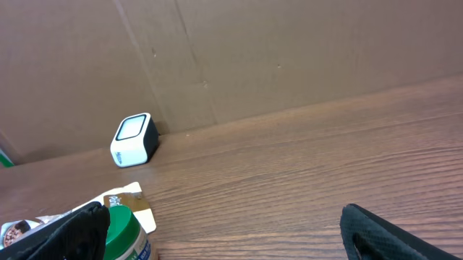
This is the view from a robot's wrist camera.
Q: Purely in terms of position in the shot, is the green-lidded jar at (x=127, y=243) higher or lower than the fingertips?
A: lower
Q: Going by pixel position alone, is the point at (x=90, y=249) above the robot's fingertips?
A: no
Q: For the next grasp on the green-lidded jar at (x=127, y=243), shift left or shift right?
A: left
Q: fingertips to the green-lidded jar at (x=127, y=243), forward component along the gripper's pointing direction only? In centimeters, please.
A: 10.7
